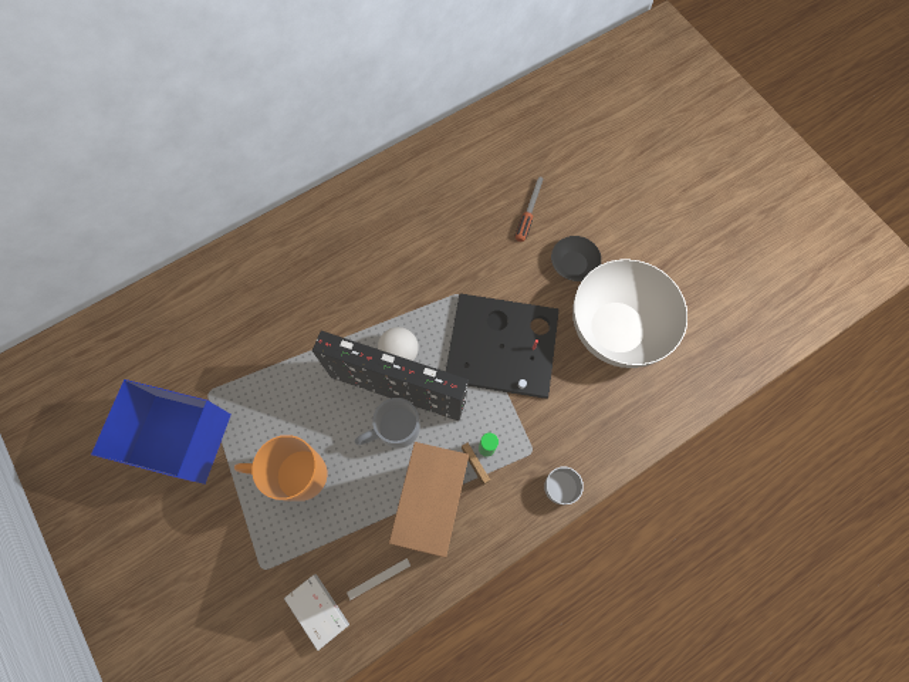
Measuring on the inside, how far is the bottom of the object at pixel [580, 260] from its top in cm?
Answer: 2.0 cm
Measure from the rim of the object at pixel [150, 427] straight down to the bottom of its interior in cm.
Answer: 10.0 cm
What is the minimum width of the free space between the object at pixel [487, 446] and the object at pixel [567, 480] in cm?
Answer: 8.9 cm
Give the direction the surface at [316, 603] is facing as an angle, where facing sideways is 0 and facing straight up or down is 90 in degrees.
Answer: 90 degrees
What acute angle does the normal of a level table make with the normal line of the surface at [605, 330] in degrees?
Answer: 0 degrees
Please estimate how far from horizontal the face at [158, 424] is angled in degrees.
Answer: 0 degrees
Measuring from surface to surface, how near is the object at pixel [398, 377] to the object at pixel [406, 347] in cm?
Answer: 1.1 cm
